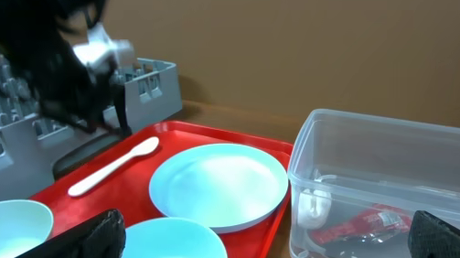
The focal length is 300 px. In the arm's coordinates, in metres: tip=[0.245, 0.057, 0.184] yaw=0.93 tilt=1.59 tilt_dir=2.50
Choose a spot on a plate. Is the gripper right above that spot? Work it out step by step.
Plate: pixel (219, 184)
Going straight down, the gripper lands: below the picture
Gap right in the picture ≈ -0.059 m
Gap up in the picture ≈ 0.272 m
Picture right, in the arm's axes = (cos(yaw), sin(yaw)) = (cos(0.93), sin(0.93)) = (0.598, 0.802)
Picture up, in the arm's axes = (-sin(yaw), cos(yaw)) = (-0.802, 0.598)
Move = gap right × picture right + gap up × picture up = -0.059 × (0.598, 0.802) + 0.272 × (-0.802, 0.598) = (-0.253, 0.115) m
Goal = tip + move = (0.245, 0.057) + (-0.253, 0.115) = (-0.008, 0.172) m
Distance to move = √((-0.253)² + 0.115²) = 0.278 m
Lined up (within 0.02 m)? 0.278 ≥ 0.02, so no
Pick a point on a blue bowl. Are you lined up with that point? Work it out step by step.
Blue bowl: pixel (175, 249)
Going straight down, the gripper lands: below the picture
Gap right in the picture ≈ -0.084 m
Gap up in the picture ≈ 0.143 m
Picture right, in the arm's axes = (cos(yaw), sin(yaw)) = (cos(0.93), sin(0.93)) = (0.598, 0.802)
Picture up, in the arm's axes = (-sin(yaw), cos(yaw)) = (-0.802, 0.598)
Move = gap right × picture right + gap up × picture up = -0.084 × (0.598, 0.802) + 0.143 × (-0.802, 0.598) = (-0.165, 0.018) m
Goal = tip + move = (0.245, 0.057) + (-0.165, 0.018) = (0.080, 0.075) m
Distance to move = √((-0.165)² + 0.018²) = 0.166 m
Lined up (within 0.02 m)? 0.166 ≥ 0.02, so no
